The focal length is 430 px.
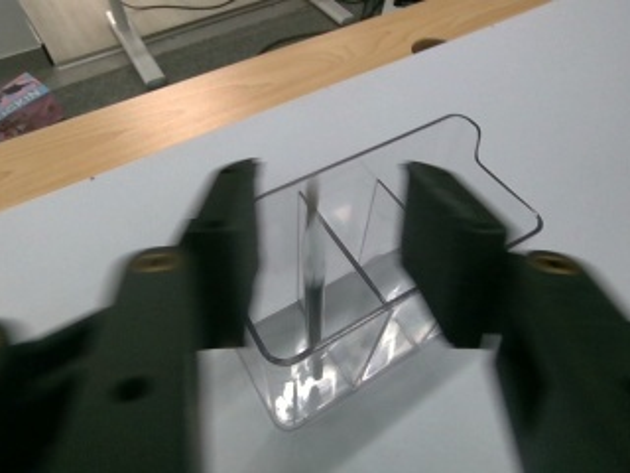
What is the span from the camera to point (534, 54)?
40.4 centimetres

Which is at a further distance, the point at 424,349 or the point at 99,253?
the point at 99,253

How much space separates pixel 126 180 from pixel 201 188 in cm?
5.3

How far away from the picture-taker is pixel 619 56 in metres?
0.41

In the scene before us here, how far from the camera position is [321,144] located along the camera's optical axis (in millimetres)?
326

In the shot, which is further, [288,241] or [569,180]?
[569,180]

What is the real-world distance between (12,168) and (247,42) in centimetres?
136.7

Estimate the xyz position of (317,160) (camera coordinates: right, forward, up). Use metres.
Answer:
(0.002, 0.316, 0.056)

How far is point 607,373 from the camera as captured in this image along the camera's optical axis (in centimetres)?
5.7

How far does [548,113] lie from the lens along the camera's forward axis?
1.171 ft

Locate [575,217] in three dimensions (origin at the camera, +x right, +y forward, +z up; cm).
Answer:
(17.8, 29.3, 1.3)

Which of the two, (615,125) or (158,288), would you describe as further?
(615,125)

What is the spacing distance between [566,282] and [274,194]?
10.8cm

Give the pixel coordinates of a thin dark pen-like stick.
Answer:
(314, 286)

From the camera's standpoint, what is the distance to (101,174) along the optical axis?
298 mm

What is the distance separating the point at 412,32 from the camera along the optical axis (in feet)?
1.50

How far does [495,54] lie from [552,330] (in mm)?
406

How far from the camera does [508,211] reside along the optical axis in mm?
185
